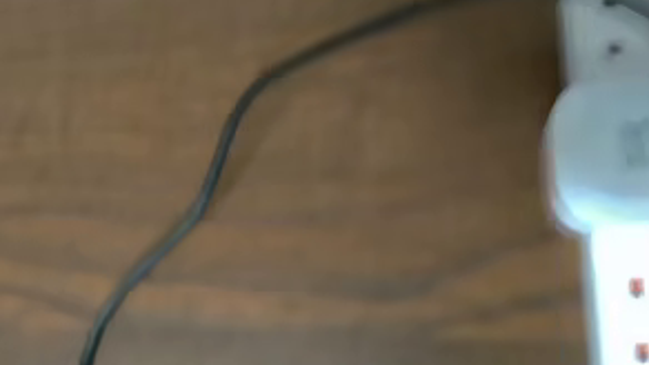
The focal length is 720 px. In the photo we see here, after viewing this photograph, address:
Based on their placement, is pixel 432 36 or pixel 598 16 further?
pixel 432 36

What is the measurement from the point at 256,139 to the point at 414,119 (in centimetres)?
6.9

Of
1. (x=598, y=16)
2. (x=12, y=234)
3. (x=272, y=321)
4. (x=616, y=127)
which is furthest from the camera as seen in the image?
(x=12, y=234)

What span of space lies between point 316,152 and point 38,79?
0.471 ft

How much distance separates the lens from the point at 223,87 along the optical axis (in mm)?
327

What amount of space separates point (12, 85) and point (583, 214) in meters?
0.265

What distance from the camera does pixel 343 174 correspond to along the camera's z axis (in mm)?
310

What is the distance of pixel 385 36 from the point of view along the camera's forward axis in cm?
32.1

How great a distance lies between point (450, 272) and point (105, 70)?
7.25 inches

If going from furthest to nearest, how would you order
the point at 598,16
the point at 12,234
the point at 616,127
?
the point at 12,234 > the point at 598,16 > the point at 616,127

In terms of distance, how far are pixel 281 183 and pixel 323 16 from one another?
0.257 feet

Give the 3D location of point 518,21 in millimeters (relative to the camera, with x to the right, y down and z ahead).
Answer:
(82, -68, 314)

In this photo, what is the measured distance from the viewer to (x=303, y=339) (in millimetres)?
298

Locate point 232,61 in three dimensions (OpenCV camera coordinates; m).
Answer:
(-0.043, -0.056, 0.329)

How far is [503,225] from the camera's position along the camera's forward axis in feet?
0.974

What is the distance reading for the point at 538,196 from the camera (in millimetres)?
297

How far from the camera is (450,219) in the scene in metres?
0.300

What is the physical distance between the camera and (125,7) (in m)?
0.343

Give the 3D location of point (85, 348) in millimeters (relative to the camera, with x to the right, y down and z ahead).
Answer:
(-105, 73, 309)

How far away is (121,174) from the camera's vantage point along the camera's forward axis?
325mm

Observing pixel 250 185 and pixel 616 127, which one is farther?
pixel 250 185

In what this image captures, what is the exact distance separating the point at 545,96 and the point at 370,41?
7.7cm

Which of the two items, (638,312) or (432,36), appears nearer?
(638,312)
